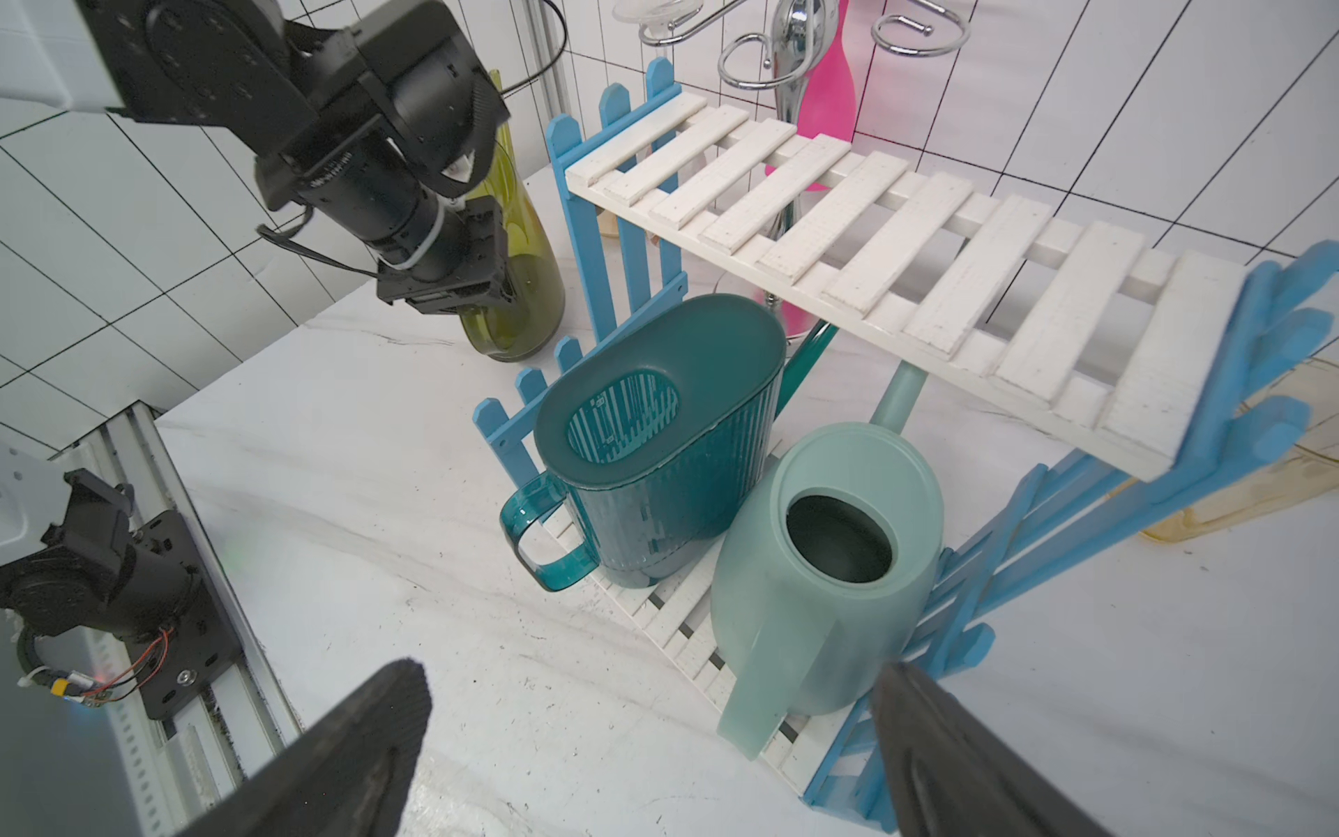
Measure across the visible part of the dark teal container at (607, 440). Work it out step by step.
True span ≈ 17.9 cm
Edges: (509, 541), (780, 372)
Span in pixels = √((780 - 509)² + (541 - 372)²) = 319 px
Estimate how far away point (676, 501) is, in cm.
28.5
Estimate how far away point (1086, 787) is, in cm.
31.0
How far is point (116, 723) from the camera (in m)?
0.389
